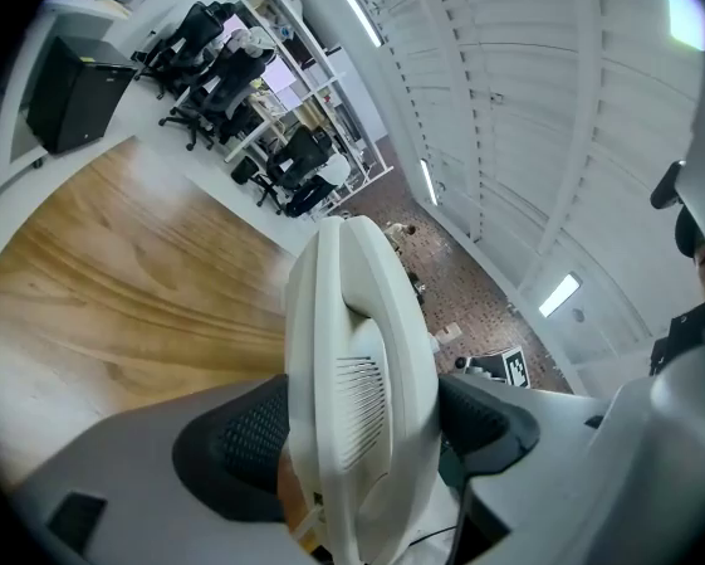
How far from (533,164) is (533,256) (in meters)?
1.27

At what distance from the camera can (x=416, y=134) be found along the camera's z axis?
2.98 metres

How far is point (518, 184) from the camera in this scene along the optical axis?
5.466 ft

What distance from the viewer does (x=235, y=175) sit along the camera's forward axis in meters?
1.73

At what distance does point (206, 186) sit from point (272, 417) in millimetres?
1964

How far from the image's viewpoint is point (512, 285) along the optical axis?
2.74 m

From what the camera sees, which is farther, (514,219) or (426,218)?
(426,218)

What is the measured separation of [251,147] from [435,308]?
4210 mm

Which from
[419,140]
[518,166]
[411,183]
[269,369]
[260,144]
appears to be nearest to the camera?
[269,369]

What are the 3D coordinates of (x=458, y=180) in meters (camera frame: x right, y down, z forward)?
(1.946, -1.902, 2.932)

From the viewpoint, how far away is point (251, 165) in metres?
1.73

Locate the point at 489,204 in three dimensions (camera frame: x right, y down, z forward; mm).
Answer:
(2231, -1275, 2500)

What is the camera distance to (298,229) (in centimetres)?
271.5

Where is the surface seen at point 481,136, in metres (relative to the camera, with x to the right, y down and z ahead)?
(1.631, -1.876, 1.714)

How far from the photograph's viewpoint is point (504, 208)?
7.187 feet

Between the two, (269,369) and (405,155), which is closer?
(269,369)

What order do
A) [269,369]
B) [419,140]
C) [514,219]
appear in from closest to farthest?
[269,369] → [514,219] → [419,140]

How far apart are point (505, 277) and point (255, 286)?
4.16 meters

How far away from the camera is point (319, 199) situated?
2509 mm

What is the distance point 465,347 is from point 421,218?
121.12 inches

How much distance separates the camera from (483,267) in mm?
3125

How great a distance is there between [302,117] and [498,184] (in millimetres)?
3042

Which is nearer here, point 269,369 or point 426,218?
point 269,369
